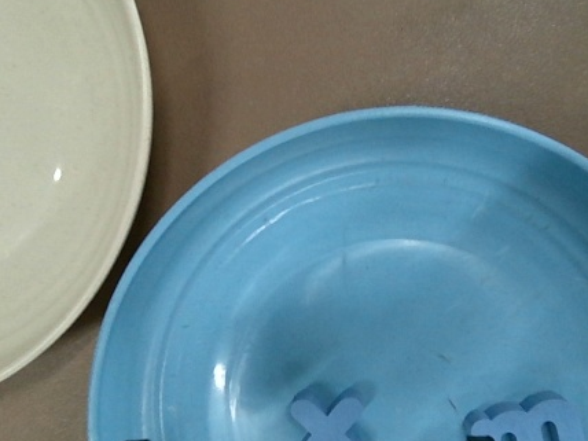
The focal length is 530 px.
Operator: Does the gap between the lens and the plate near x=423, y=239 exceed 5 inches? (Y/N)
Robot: Y
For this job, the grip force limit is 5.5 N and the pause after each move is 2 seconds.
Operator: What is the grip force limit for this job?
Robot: The grip force limit is 5.5 N.
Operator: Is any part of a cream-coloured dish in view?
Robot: Yes, part of a cream-coloured dish is in view.
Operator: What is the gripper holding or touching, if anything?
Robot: Nothing that can be seen.
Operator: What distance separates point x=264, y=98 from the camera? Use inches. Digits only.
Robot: 7.4
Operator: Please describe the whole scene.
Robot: A round blue plate sits on a brown surface, with two blue letter shapes, an x and an m, near the bottom of the view. Part of a cream-coloured plate shows on the left. Light reflects off the shiny surfaces of both plates.
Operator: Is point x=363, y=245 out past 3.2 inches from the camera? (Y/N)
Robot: Y
